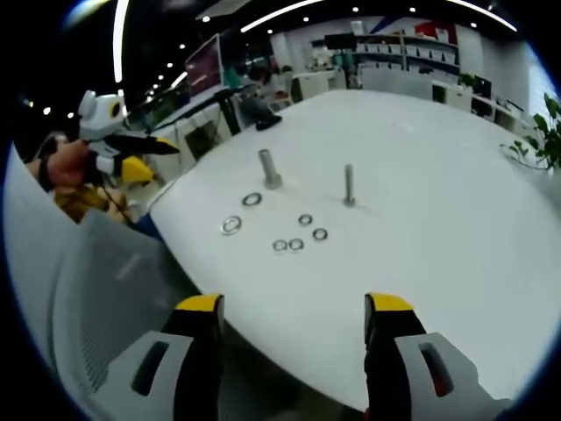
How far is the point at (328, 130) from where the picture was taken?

0.461 m

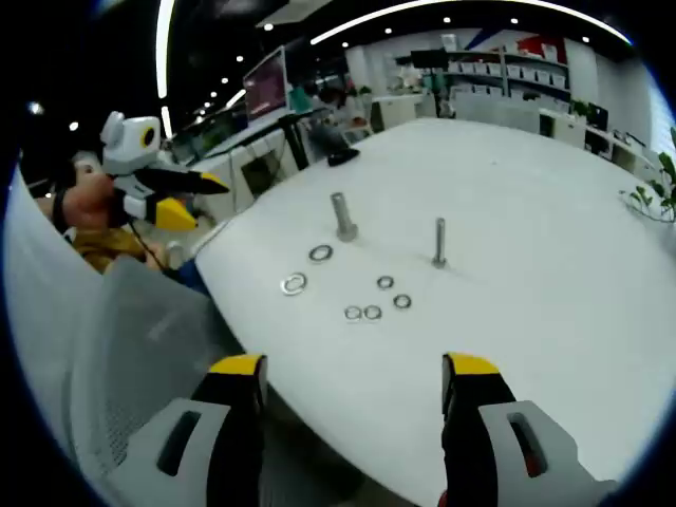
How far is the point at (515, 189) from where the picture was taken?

0.319 m

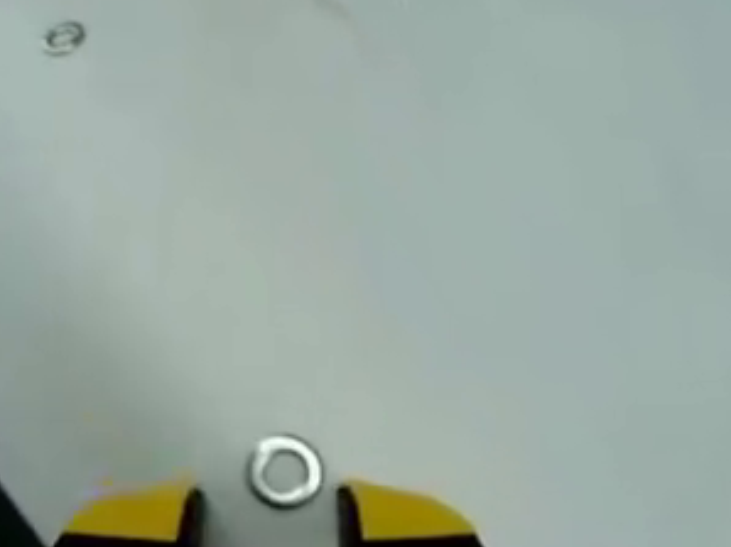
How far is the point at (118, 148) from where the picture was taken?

0.164 m

